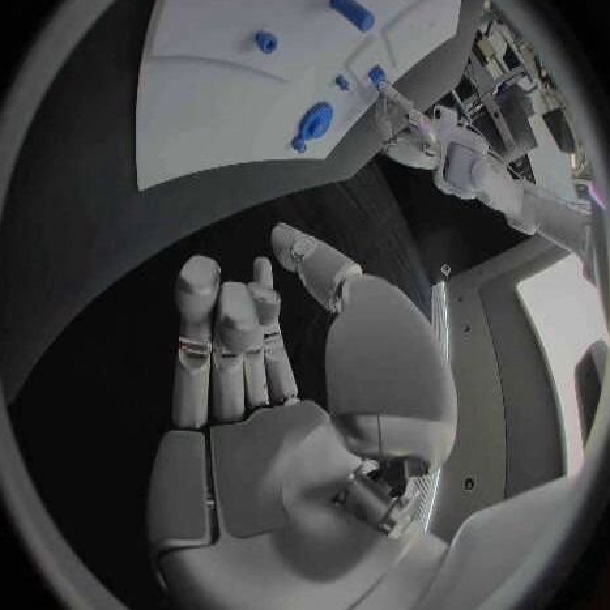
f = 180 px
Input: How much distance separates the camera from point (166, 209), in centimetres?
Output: Approximately 16.8 centimetres.
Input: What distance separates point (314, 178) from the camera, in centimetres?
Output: Approximately 46.4 centimetres.
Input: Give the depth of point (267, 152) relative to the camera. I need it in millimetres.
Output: Approximately 221 millimetres.
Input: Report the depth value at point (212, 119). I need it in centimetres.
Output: Approximately 11.4 centimetres.
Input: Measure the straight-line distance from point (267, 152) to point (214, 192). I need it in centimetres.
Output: Approximately 9.3 centimetres.
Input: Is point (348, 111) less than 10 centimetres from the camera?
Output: No.
